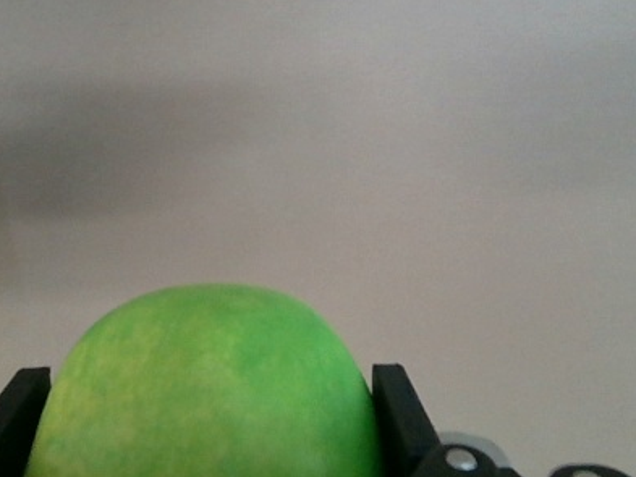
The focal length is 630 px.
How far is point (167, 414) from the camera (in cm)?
11.2
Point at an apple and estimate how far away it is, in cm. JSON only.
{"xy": [207, 419], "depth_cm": 11.2}
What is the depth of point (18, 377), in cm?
14.3
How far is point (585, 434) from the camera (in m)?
0.481
